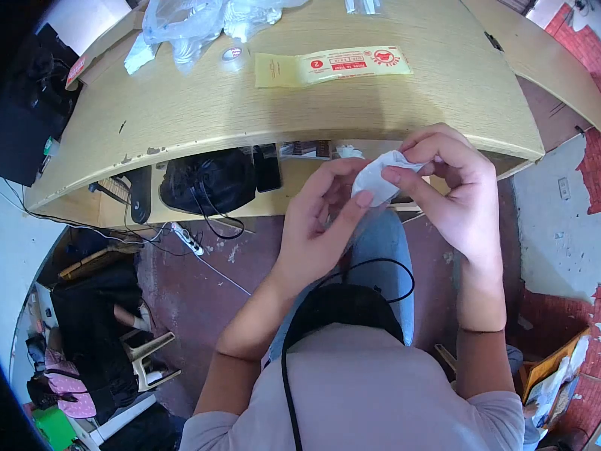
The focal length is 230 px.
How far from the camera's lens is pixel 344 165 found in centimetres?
19.7

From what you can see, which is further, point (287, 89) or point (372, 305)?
point (372, 305)

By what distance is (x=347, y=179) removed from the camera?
21.5 centimetres

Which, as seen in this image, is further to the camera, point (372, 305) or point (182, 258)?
point (182, 258)

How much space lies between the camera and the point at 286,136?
0.799 ft

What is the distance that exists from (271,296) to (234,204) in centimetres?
49.9

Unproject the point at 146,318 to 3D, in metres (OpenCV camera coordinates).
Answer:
(-1.081, 0.612, 1.227)

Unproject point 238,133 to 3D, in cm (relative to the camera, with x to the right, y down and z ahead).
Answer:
(-7.3, -10.4, 24.2)

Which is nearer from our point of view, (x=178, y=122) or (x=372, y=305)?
(x=178, y=122)

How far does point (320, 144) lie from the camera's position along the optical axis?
0.640 meters

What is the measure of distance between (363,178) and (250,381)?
29.6cm

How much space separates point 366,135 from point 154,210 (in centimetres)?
102.0

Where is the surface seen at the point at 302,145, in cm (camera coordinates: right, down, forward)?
(0.3, -23.1, 63.9)

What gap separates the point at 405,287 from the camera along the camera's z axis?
490 mm

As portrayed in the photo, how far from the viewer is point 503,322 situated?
0.712ft

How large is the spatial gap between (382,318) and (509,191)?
61.40 inches

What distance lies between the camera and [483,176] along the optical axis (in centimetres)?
12.5

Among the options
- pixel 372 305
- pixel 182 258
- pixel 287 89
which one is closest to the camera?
pixel 287 89

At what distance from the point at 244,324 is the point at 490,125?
42.0cm

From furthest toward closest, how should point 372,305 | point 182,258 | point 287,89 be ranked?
point 182,258, point 372,305, point 287,89

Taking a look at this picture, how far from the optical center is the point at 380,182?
191mm

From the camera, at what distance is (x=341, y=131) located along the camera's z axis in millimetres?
235

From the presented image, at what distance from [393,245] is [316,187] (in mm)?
420
